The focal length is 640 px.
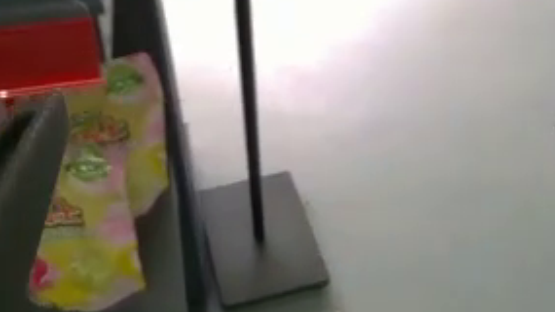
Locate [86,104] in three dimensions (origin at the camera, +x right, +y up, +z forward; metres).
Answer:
(-0.194, 0.053, 0.648)

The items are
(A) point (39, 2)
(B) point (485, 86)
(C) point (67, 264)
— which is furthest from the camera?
(B) point (485, 86)

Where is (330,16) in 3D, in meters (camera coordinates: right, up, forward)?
(0.154, 0.406, 1.860)

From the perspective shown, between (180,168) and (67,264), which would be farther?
(180,168)

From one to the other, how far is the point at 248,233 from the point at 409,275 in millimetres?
347

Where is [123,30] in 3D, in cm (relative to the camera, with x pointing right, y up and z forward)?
(-17.3, 14.2, 71.3)

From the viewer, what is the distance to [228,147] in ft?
5.060

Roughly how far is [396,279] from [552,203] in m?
0.429

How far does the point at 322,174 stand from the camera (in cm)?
150.5

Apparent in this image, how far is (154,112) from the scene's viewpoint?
0.682 metres

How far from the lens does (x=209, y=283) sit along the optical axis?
1.272m

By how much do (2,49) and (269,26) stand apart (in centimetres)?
152.5

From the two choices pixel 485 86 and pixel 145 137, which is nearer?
pixel 145 137

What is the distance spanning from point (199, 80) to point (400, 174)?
0.575 meters

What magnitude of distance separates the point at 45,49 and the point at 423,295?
43.70 inches

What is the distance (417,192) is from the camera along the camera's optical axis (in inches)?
58.25

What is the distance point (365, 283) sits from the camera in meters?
1.326

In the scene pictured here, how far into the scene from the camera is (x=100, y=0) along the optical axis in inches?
13.56

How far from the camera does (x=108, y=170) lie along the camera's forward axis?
1.907 ft

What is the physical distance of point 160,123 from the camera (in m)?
0.697

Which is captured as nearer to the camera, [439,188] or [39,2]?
[39,2]

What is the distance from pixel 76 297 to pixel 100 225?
0.103 metres

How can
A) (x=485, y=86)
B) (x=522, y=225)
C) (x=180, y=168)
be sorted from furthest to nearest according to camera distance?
1. (x=485, y=86)
2. (x=522, y=225)
3. (x=180, y=168)
